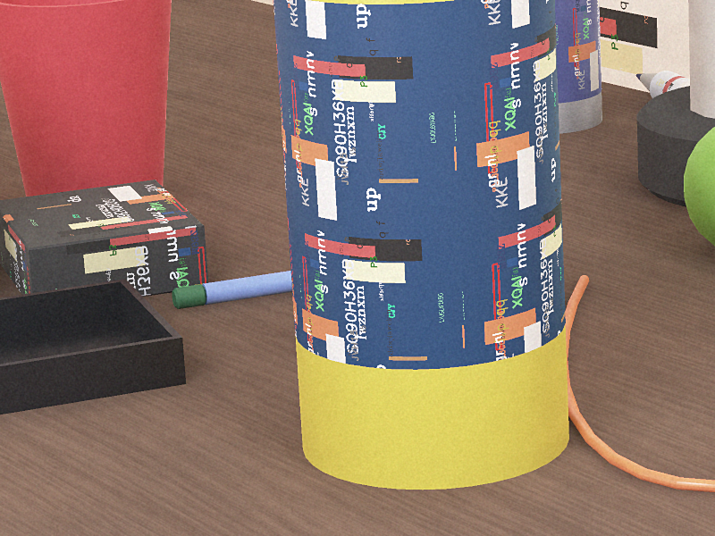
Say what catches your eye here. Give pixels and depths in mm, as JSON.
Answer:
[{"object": "box", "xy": [102, 239], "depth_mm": 1022}]

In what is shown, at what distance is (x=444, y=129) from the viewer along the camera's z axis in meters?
0.79

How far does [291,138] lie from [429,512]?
12.4cm

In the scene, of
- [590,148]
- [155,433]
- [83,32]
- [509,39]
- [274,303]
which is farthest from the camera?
[590,148]

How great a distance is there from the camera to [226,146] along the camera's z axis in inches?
49.78

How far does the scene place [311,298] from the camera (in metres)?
0.82

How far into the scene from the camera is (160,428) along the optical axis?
2.910ft

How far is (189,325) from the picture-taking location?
99.5cm

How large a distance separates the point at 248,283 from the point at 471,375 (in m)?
0.23

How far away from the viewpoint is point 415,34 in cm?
77.8

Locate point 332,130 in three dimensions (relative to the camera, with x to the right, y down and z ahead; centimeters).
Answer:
(-0.8, -4.2, 79.6)

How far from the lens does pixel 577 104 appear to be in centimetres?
125.0

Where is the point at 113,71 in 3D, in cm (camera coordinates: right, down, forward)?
(-10.3, -8.3, 110.2)

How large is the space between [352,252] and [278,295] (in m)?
0.22

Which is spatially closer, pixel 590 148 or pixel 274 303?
pixel 274 303

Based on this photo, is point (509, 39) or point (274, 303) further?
point (274, 303)

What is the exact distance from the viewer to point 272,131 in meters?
1.29

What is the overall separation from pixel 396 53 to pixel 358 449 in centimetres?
13.0
